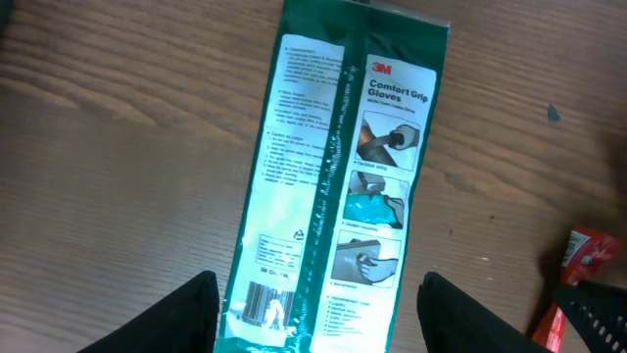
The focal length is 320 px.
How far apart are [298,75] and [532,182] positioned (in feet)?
0.715

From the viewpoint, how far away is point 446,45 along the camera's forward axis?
266 millimetres

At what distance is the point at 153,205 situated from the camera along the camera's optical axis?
251 mm

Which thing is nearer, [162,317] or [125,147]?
[162,317]

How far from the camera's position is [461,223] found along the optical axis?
267 mm

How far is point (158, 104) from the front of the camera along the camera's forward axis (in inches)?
9.91

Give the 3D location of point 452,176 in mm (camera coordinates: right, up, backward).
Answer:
(114, 0, -267)

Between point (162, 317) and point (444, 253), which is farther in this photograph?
point (444, 253)

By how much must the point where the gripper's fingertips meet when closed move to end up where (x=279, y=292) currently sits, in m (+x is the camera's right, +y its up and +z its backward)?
(-0.027, -0.055, -0.148)

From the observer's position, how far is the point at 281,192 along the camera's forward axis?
24.5 centimetres

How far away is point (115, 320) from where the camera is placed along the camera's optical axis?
9.80 inches

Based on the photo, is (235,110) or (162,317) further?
(235,110)

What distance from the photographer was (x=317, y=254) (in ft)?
0.803

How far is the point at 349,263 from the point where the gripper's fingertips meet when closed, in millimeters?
157

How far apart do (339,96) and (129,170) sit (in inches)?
6.89

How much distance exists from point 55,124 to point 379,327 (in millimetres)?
301

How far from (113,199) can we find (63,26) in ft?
0.462

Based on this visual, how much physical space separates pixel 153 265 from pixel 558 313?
0.338 m

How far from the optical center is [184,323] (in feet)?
0.246

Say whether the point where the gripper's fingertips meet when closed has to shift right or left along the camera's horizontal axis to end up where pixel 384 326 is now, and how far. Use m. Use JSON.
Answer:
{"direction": "right", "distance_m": 0.055}

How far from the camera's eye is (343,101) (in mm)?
247

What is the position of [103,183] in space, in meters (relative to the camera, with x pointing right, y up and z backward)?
(-0.168, -0.005, -0.249)

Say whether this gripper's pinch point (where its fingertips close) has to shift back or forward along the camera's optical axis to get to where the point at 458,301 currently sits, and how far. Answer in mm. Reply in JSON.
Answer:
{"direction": "back", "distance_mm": 22}

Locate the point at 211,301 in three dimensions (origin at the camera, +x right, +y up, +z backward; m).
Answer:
(-0.031, -0.036, -0.093)

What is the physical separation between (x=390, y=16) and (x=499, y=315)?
267 millimetres
